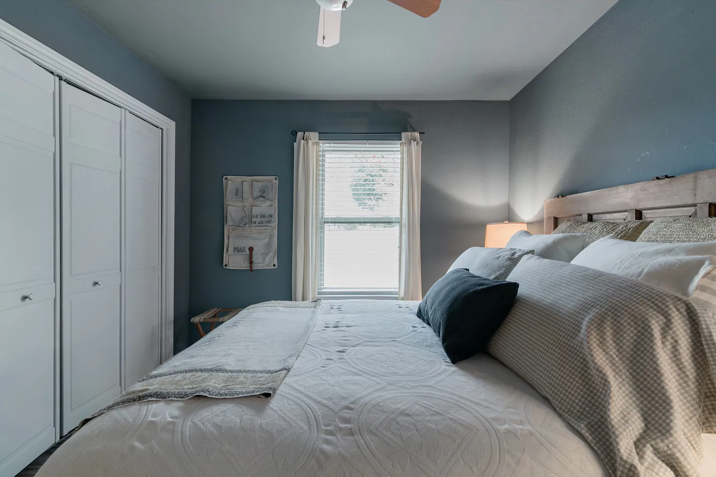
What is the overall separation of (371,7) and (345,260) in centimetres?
212

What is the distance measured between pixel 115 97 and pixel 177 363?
2.03m

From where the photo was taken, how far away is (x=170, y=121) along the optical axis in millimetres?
2977

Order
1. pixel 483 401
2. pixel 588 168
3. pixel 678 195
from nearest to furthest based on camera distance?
pixel 483 401 → pixel 678 195 → pixel 588 168

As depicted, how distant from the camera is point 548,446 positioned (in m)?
0.81

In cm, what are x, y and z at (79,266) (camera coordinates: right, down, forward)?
(-165, 17, 207)

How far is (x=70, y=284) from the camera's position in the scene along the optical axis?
200cm

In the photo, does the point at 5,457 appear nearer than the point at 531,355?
No

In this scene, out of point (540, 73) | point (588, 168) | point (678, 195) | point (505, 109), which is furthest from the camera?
point (505, 109)

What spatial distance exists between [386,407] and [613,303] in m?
0.66

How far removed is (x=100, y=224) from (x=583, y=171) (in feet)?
10.3

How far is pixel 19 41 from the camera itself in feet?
5.42

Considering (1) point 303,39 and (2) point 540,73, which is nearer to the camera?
(1) point 303,39

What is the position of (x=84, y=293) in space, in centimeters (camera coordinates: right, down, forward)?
(-166, 33, 211)

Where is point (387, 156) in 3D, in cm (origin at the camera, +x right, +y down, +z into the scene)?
(29, -80, 339)

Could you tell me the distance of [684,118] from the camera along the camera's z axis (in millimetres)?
1546

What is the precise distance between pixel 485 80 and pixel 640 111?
4.53 feet

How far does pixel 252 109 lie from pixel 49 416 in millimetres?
2750

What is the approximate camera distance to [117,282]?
2402 millimetres

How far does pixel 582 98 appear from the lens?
227 cm

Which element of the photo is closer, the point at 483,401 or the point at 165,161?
the point at 483,401

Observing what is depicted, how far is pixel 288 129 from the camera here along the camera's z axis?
339cm

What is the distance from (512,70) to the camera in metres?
2.76
